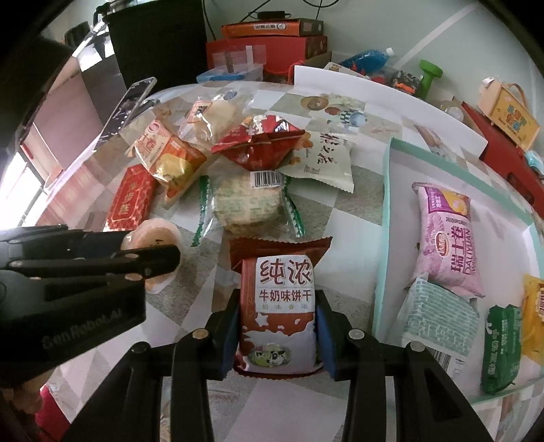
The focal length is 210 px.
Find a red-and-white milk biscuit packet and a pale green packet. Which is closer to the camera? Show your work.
Red-and-white milk biscuit packet: pixel (278, 345), depth: about 9.1 cm
Pale green packet: pixel (246, 203), depth: about 14.4 cm
Comparison: 9.1 < 14.4
Answer: red-and-white milk biscuit packet
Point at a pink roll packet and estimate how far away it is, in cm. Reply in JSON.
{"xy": [446, 255], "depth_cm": 10.3}
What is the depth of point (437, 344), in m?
0.081
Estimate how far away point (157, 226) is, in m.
0.113
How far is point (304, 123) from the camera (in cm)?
22.7
